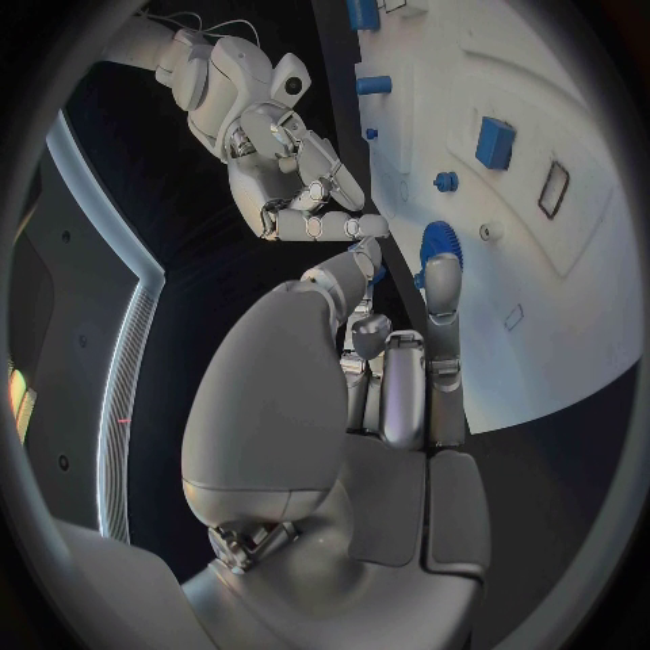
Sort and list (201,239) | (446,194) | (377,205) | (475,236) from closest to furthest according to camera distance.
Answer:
(475,236), (446,194), (377,205), (201,239)

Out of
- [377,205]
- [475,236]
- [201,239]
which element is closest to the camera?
[475,236]

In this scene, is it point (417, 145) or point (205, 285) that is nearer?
point (417, 145)

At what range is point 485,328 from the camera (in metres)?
0.122

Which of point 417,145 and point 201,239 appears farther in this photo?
point 201,239

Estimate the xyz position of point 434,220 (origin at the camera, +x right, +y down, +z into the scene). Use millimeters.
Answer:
(115, -90, 163)

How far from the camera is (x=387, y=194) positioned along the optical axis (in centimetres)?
26.2

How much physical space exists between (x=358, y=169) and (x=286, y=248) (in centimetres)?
60.1

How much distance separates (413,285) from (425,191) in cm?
13.3

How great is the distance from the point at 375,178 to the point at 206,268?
1070 mm

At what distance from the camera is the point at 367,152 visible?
0.952 ft

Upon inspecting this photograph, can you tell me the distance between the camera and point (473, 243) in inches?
4.55

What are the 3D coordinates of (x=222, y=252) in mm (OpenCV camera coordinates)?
(-610, -340, 935)

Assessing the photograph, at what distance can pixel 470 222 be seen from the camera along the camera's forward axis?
0.112 meters

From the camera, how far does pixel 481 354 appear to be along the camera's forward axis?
13.2 cm

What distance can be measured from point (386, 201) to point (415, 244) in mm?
98

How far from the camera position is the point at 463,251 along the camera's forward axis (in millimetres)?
130

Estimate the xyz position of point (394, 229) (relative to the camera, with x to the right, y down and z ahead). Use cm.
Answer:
(11.6, -13.1, 28.3)

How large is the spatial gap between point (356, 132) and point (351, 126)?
38 mm

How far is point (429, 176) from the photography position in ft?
0.474

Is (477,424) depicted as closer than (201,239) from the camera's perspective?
Yes

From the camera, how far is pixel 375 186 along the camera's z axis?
0.995 feet

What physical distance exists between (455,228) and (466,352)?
0.101 m
